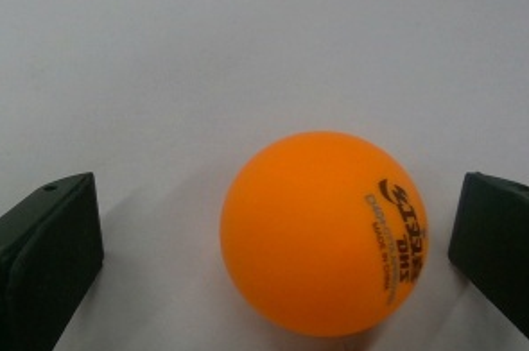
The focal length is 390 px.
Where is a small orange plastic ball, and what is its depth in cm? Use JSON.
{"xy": [321, 233], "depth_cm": 6.3}
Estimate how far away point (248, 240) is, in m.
0.069
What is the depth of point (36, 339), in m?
0.064
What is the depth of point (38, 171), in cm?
10.8
